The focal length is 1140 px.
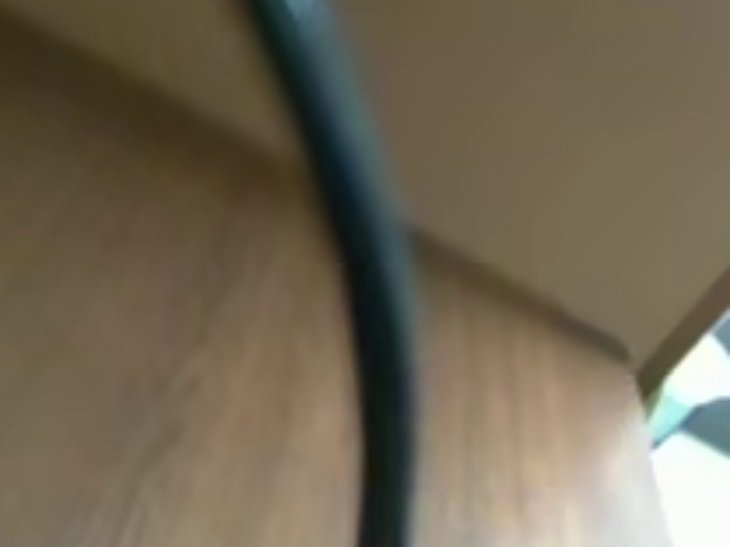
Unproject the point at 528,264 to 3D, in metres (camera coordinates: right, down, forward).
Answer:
(0.153, -0.009, 1.079)

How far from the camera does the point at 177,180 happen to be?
904 mm

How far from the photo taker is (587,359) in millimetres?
1036

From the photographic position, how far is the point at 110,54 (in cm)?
102.2

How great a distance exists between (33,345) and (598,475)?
0.45m

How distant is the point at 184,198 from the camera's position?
88.7 centimetres

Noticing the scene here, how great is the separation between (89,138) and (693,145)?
1.719 feet

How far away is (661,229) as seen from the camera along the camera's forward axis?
1.05 m

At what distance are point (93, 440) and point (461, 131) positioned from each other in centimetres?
51.3

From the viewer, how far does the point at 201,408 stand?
0.70 metres

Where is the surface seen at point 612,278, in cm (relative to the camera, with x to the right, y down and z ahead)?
(23.2, 0.4, 108.0)

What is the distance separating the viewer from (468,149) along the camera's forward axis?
103.3cm

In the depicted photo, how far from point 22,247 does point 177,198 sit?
17.5cm

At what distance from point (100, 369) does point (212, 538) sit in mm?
129

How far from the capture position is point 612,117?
100.9 cm

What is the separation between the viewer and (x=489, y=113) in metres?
1.02

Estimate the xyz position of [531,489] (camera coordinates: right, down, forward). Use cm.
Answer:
(11.8, 15.2, 81.8)
